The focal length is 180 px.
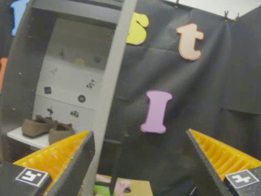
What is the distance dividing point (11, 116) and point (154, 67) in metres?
0.81

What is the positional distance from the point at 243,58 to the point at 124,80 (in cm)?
73.0

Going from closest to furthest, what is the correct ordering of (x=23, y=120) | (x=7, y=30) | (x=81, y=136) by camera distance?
(x=81, y=136), (x=23, y=120), (x=7, y=30)

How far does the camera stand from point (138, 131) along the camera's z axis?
1.08 meters

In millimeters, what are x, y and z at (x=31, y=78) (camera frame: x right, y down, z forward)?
(-449, -79, 715)

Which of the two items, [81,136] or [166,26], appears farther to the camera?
[166,26]

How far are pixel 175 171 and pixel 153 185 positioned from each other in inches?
7.57

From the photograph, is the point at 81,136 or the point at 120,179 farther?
the point at 120,179

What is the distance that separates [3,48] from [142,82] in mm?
989

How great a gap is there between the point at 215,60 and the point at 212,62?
0.03 metres

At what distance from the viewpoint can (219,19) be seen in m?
1.01

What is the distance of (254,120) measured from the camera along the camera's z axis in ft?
2.50

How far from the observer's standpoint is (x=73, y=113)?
2.670 feet

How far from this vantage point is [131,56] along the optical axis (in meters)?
1.03

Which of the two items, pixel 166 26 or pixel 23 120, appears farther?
pixel 166 26

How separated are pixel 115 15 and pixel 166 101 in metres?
0.67

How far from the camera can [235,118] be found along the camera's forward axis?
3.020 feet

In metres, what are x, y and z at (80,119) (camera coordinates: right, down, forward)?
(-0.233, 0.123, 0.820)

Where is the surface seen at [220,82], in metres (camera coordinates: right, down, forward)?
(0.566, -0.092, 1.029)

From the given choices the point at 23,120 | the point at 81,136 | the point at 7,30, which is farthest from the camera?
the point at 7,30

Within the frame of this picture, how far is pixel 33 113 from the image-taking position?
79.8 cm

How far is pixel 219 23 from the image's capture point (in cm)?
100.9

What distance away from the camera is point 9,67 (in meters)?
0.54
